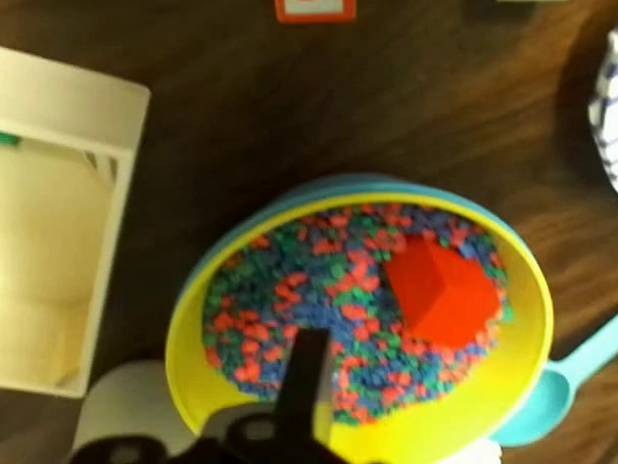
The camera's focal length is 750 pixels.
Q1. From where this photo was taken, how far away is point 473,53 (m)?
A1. 0.339 m.

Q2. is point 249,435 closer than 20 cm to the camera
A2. Yes.

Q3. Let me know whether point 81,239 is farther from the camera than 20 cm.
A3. Yes.

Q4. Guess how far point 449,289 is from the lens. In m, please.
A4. 0.300 m.

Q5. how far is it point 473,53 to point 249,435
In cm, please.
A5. 26.6 cm.

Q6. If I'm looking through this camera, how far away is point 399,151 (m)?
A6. 0.364 m.

